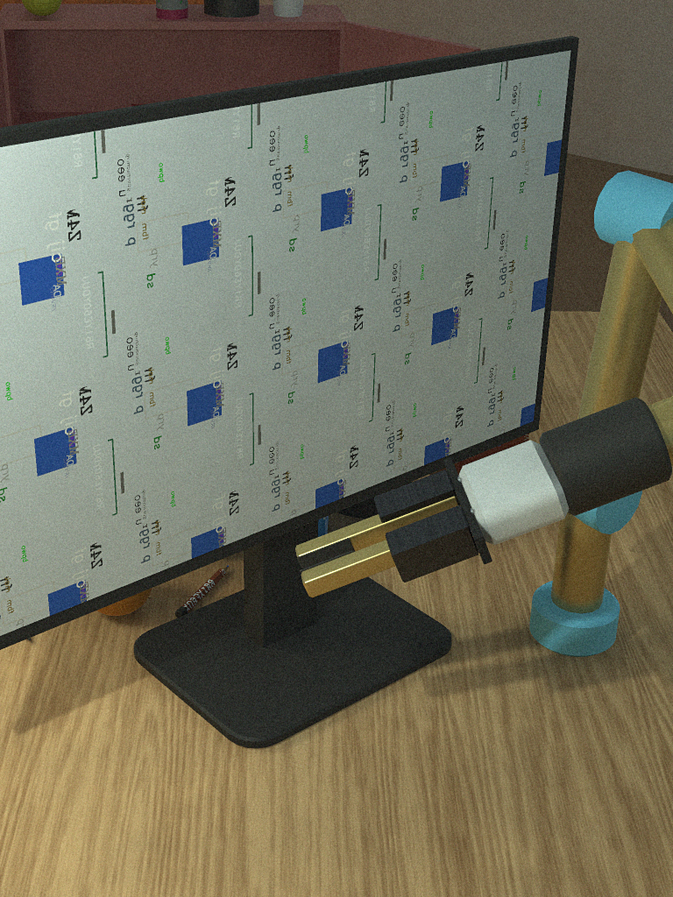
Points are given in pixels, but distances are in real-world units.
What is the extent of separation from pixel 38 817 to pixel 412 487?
0.339 metres

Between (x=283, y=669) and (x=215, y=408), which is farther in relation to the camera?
(x=283, y=669)

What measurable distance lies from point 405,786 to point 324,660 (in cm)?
14.6

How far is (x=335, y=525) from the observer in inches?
50.26

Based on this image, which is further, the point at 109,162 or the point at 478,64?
the point at 478,64

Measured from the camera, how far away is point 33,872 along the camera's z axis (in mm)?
877

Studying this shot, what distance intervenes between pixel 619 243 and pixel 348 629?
377mm

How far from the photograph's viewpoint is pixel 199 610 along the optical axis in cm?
112.8

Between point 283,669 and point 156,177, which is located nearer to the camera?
point 156,177

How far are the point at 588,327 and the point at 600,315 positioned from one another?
733mm

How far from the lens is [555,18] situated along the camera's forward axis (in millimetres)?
4796

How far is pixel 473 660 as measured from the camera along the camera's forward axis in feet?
3.587

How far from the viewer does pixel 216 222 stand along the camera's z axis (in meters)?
0.882

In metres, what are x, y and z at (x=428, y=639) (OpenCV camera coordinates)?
(0.074, 0.155, 1.099)

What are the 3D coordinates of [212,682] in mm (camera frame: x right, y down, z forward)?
(-95, 180, 1043)

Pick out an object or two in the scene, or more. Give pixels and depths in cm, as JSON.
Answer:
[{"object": "monitor", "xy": [268, 353], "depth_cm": 95.6}]

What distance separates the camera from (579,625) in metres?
1.083

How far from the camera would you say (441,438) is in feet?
3.669
